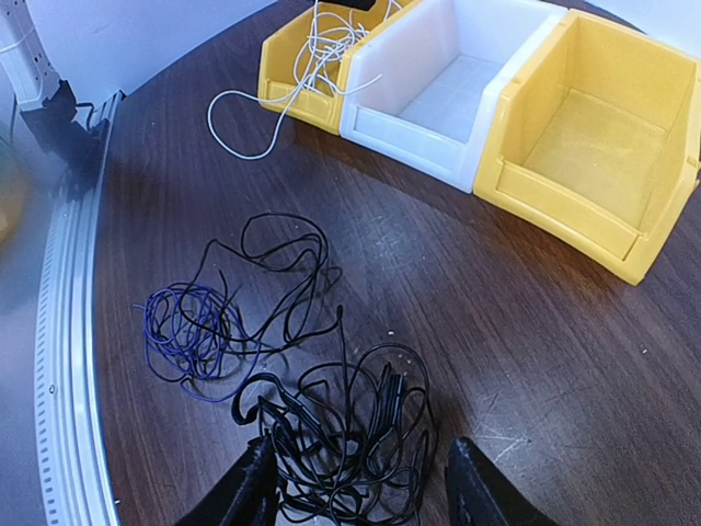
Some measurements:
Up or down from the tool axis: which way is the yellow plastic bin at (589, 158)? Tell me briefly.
It's up in the gripper's frame.
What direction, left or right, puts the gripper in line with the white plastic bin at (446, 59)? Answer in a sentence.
The white plastic bin at (446, 59) is positioned to the gripper's right.
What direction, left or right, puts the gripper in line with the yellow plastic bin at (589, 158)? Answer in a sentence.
The yellow plastic bin at (589, 158) is positioned to the gripper's right.
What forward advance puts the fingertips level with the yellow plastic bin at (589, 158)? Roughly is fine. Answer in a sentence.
Moving straight along its axis, the tool tip reaches the level of the yellow plastic bin at (589, 158) after 0.19 m.
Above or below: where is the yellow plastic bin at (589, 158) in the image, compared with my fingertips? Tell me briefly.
In the image, the yellow plastic bin at (589, 158) is above the fingertips.
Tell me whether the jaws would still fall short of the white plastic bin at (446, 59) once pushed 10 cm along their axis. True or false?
True
